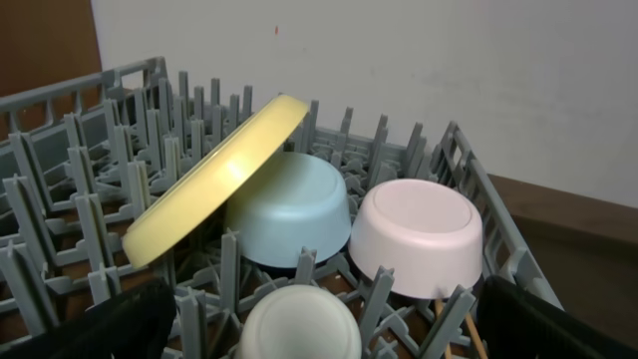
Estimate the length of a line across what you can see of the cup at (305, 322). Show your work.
Actual size ≈ 5.3 cm
Endpoints: (246, 322), (355, 322)
Size in pixels = 355 - 246 = 109 px
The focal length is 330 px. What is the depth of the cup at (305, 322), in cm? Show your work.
Depth = focal length × actual size / size in pixels = 330 × 5.3 / 109 = 16.0 cm
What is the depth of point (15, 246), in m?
0.178
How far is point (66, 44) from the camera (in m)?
0.564
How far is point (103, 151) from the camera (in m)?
0.427
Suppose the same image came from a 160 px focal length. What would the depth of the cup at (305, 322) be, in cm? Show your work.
Depth = focal length × actual size / size in pixels = 160 × 5.3 / 109 = 7.8 cm
